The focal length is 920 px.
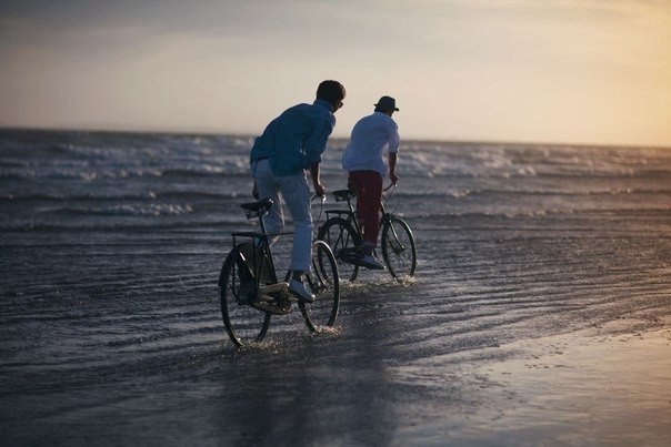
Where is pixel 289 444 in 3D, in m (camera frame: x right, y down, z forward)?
(-0.26, 1.22, 5.10)

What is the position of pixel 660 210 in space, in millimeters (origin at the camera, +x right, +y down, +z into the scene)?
(8826, -362, 25031)

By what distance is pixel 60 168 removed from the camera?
34.1 m

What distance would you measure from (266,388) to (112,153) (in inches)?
1522

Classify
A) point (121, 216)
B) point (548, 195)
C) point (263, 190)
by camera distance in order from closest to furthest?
1. point (263, 190)
2. point (121, 216)
3. point (548, 195)

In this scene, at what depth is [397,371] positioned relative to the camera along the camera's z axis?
687 centimetres

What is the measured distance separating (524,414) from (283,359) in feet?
7.02

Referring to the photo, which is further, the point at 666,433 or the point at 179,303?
the point at 179,303

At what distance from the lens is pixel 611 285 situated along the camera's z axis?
11.4 metres

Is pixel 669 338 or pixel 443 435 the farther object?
pixel 669 338

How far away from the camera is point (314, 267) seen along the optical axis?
369 inches

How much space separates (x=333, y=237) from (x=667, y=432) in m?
6.02

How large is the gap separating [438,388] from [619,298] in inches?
186

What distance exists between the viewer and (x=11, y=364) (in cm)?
696

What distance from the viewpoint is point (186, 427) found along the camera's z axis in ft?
17.7

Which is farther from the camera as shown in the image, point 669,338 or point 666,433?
point 669,338

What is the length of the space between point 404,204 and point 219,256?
36.2ft

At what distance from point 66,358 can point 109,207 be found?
14.6 m

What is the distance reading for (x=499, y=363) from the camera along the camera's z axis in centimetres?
712

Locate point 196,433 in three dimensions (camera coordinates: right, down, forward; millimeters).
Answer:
(-799, 1203, 5281)

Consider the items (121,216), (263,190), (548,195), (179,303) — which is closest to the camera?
(263,190)

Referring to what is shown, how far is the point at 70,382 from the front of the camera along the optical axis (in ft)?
21.1

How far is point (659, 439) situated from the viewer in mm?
5332
